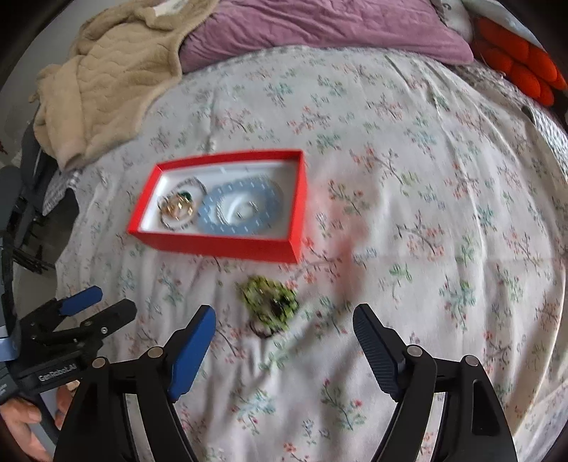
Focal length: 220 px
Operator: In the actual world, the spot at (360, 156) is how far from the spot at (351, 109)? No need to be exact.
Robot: 9cm
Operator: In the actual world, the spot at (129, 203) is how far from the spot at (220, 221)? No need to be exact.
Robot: 22cm
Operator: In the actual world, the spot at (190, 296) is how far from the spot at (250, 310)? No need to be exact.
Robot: 7cm
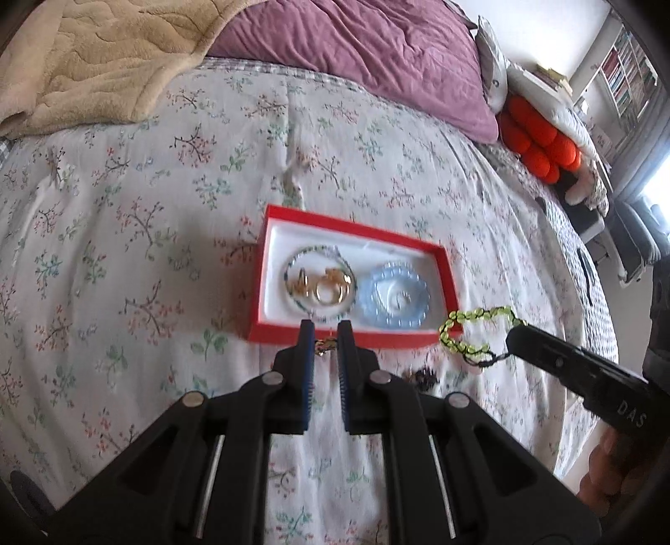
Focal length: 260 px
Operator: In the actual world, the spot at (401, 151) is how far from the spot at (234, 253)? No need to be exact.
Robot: 29cm
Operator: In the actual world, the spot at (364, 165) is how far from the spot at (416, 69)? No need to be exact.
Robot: 39cm
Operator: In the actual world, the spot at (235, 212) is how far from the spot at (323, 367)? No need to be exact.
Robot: 16cm
